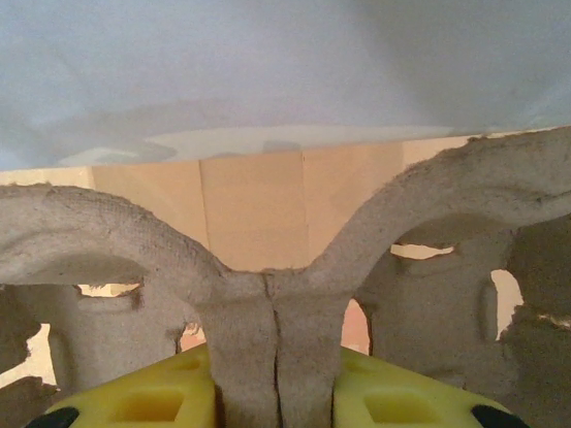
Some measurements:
Q: Between the spot at pixel (67, 389) and the spot at pixel (537, 189), which is nearer the lens?
A: the spot at pixel (537, 189)
Q: Estimate depth: the spot at pixel (226, 288).
A: about 0.066 m
Q: How far away does the spot at pixel (267, 374) sit from the point where this was shot?
A: about 0.067 m
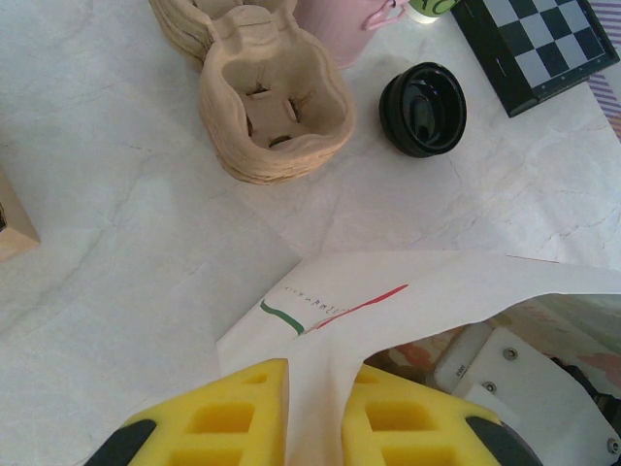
Q: Between the spot at pixel (187, 40) and the spot at pixel (558, 144), which is nearer the lens?
A: the spot at pixel (187, 40)
Q: Estimate depth: the spot at pixel (56, 397).
A: about 0.268 m
Q: How far away does the spot at pixel (374, 168) sit from the point where this was shot?
A: about 0.391 m
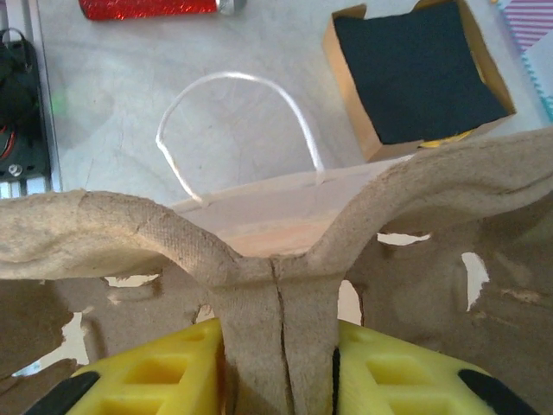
Q: Between the spot at pixel (387, 139) and the spot at pixel (147, 367), which is nearer the lens?
A: the spot at pixel (147, 367)
Q: Estimate depth: the spot at pixel (240, 54).
A: about 0.502 m
Q: How far away does the spot at pixel (359, 22) sit from the point where this was shot?
A: about 0.490 m
